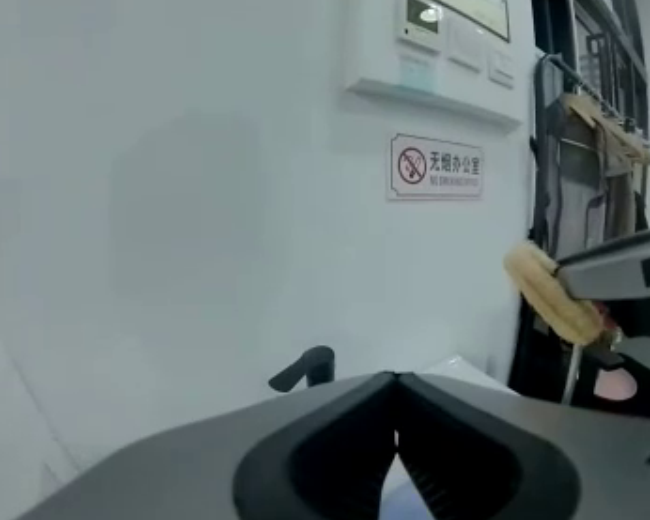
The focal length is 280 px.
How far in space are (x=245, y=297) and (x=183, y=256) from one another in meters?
0.10

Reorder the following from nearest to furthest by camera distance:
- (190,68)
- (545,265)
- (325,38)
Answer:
(545,265) < (190,68) < (325,38)

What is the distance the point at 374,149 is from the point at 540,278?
339mm

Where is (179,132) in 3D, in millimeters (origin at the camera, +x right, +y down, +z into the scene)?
(-185, -153, 324)

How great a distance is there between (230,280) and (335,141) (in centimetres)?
25.0

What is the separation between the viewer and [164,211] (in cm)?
34.1

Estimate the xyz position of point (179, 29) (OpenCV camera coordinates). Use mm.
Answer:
(-199, -283, 285)

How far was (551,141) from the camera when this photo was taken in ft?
2.03

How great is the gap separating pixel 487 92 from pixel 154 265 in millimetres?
624

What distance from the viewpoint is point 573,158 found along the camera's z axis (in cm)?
61.4

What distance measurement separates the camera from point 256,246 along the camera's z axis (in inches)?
15.60

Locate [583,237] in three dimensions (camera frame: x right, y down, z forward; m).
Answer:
(0.783, -0.057, 0.644)

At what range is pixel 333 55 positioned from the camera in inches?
14.38

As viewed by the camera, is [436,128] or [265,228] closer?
[265,228]

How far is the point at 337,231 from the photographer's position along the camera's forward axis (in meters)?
0.44

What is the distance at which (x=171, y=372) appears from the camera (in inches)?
15.22

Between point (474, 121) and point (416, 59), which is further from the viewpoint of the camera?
point (474, 121)

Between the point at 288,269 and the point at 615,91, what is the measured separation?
2684mm

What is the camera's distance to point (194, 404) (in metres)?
0.41

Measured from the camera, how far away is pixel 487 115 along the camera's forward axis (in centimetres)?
46.8

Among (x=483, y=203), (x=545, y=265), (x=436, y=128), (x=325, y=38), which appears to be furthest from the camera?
(x=483, y=203)

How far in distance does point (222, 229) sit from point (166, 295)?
0.11m

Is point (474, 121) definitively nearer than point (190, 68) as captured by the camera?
No
